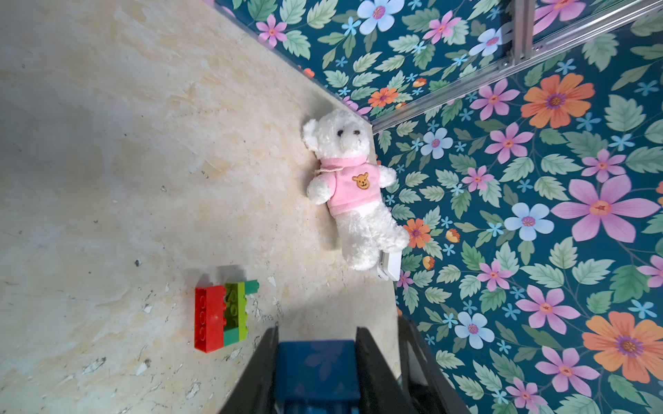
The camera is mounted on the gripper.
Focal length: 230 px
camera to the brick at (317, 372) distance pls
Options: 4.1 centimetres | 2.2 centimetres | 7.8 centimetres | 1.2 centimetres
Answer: 7.8 centimetres
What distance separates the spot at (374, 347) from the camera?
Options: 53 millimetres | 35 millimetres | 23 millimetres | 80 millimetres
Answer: 80 millimetres
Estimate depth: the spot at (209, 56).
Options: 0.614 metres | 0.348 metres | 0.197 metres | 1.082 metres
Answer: 0.348 metres
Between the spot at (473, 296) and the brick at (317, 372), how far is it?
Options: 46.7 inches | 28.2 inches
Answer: 28.2 inches
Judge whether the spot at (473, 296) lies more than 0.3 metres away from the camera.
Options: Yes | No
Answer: Yes
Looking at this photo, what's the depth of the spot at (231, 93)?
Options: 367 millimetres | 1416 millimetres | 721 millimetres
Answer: 367 millimetres
